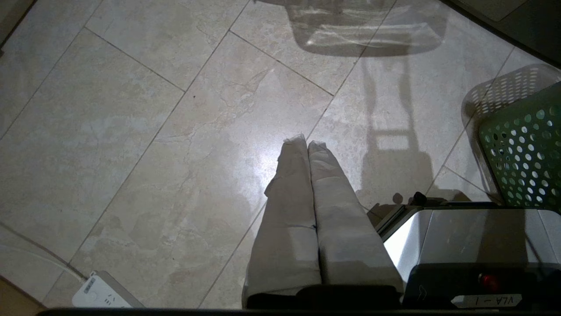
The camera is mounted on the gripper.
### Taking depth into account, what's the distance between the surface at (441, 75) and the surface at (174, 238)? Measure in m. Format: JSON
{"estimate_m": 0.84}

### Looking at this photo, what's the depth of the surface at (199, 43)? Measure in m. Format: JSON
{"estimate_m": 0.77}

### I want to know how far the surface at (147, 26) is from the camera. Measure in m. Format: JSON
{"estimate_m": 0.77}

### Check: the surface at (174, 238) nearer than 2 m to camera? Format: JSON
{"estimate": true}

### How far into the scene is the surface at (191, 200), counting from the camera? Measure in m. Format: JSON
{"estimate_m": 0.74}

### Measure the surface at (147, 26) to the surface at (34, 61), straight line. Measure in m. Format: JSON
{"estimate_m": 0.32}

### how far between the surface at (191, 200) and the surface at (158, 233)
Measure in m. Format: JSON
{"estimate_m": 0.12}

